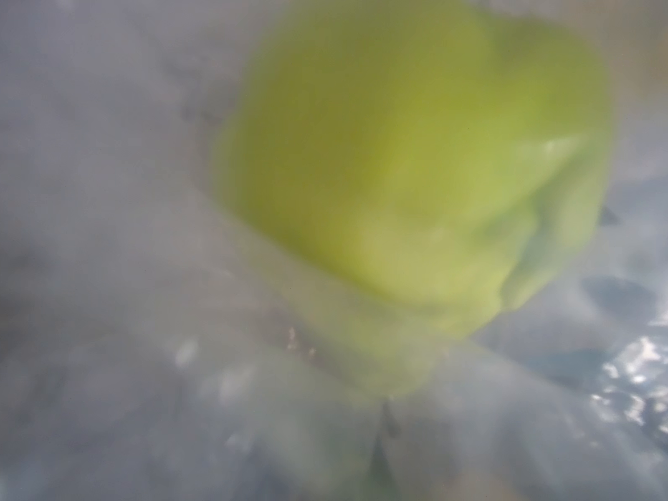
Please estimate how far the spot at pixel (140, 104) lies from the spot at pixel (126, 28). Measure in metres. Approximately 0.015 m
Please estimate how far the spot at pixel (102, 149) lies from the spot at pixel (65, 230). Measure in metres. Approximately 0.018 m
Please estimate how far the spot at pixel (141, 63) lies from the spot at pixel (373, 421). Measure in metres. Approximately 0.103 m
Estimate how far from the lens the spot at pixel (373, 421) is. Measure in metres. Approximately 0.081 m
So how far away from us is the spot at pixel (126, 28) in this picture? Measure in metres. Approximately 0.066 m
What's the z-distance of the spot at pixel (102, 149) from the camera? Measure in metres. Approximately 0.065 m
What depth does the camera see the spot at pixel (141, 63) at? Measure in metres. Approximately 0.068 m
